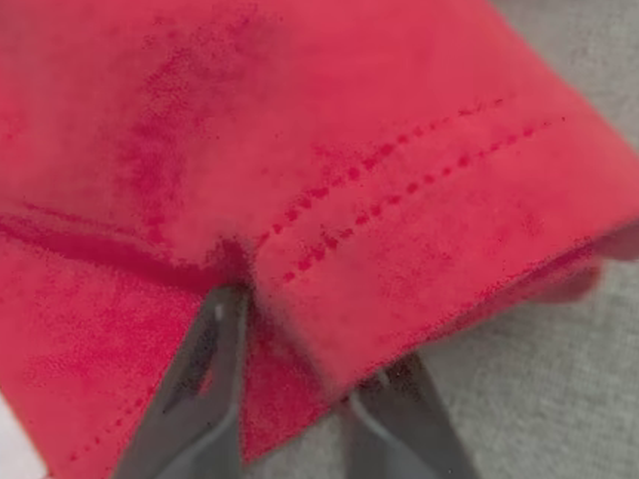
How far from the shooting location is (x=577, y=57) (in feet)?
0.451

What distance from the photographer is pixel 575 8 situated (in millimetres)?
145

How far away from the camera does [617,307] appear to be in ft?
0.346

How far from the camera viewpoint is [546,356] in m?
0.102

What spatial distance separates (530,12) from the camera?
146 mm

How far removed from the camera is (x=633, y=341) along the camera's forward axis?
102 mm

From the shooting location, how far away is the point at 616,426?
9.6 cm
